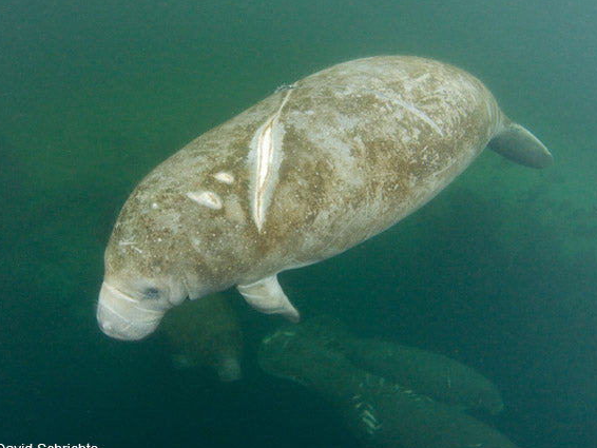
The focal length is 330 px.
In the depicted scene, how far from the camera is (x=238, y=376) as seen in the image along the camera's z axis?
19.4 feet

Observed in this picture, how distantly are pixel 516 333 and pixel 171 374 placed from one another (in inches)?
293

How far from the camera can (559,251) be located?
8.95 meters

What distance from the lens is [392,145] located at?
8.47ft

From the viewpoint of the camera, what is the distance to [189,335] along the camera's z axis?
532cm

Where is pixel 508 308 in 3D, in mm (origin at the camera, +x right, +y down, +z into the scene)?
(4784, 1917, 7642)

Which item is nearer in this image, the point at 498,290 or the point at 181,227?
the point at 181,227

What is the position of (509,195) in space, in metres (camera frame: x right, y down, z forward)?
(5.84, -0.79, 9.30)

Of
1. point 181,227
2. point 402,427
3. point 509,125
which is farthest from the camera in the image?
point 402,427

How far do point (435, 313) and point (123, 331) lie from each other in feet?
21.1

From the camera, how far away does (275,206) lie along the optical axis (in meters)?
2.29

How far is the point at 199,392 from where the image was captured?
608 cm

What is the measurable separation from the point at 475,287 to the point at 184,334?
6.16 m

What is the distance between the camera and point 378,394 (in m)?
6.05

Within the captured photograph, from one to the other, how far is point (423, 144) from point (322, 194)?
103 cm

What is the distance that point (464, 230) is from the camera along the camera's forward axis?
25.8ft

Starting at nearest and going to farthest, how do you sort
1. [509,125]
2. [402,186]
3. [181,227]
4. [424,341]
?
1. [181,227]
2. [402,186]
3. [509,125]
4. [424,341]

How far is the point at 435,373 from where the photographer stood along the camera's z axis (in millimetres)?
6394

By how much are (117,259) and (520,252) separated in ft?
29.3

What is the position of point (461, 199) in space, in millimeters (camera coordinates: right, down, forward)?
(4051, -607, 8354)

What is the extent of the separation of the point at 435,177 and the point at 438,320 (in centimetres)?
532

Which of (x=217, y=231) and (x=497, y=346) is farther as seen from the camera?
(x=497, y=346)

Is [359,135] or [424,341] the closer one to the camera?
[359,135]
